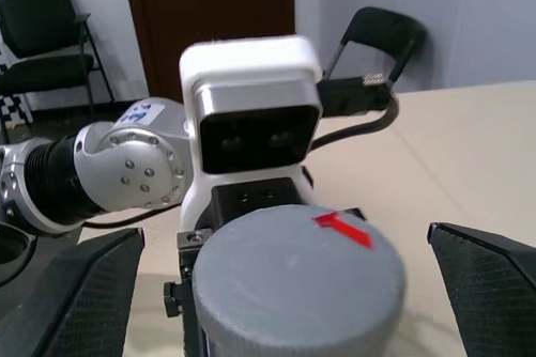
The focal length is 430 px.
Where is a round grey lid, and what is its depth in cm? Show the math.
Location: (296, 299)
Opposite edges: (194, 290), (403, 290)
Span in the image = 403 - 194 = 209 px
Real span ~ 4.1 cm
Depth = focal length * real span / span in the image = 430 * 4.1 / 209 = 8.4 cm
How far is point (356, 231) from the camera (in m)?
0.09
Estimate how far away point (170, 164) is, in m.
0.25
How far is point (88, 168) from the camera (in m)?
0.25
